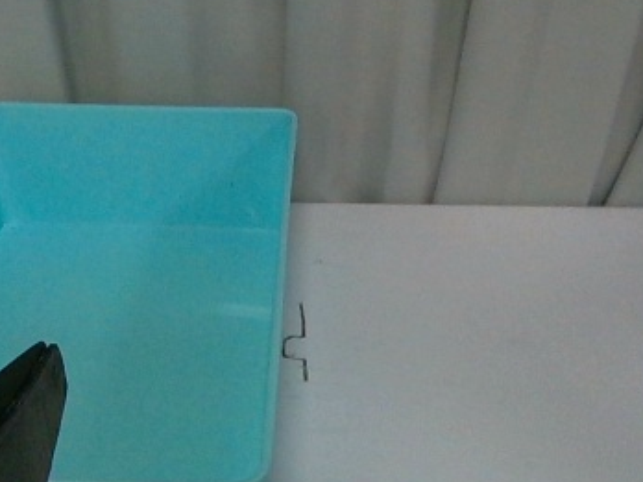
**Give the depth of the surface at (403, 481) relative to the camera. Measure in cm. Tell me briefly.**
Its depth is about 40 centimetres.

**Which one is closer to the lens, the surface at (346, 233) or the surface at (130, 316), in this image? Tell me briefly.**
The surface at (130, 316) is the nearer one.

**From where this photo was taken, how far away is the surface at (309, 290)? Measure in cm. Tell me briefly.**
Looks like 52 centimetres.

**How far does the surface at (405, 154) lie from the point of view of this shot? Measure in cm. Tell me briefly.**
It's about 60 centimetres away.

